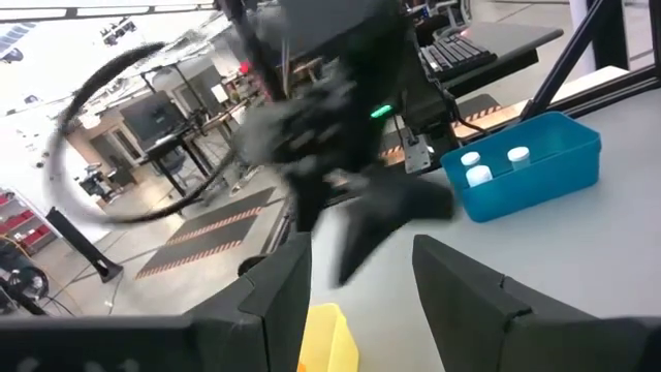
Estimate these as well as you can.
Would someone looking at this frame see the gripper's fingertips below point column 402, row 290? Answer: No
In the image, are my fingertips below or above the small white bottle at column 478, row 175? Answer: Below
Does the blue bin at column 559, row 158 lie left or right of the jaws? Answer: Right
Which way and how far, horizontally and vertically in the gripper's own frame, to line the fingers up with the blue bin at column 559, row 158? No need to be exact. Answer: Right 0.28 m and down 0.05 m
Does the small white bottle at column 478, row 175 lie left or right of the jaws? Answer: Right
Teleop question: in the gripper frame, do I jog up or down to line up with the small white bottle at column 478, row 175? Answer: Down
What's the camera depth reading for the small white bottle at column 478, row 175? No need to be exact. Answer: 0.47 m
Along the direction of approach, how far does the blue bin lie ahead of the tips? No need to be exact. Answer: 0.32 m
